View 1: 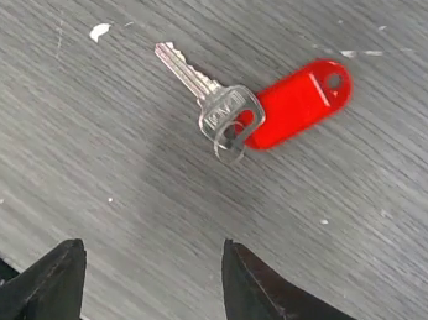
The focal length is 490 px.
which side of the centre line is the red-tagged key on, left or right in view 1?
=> right
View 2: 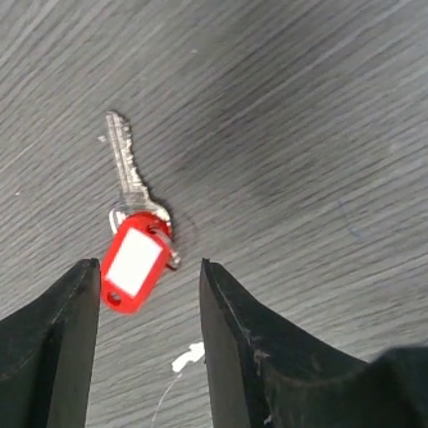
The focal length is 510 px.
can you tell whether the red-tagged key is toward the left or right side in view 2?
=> left
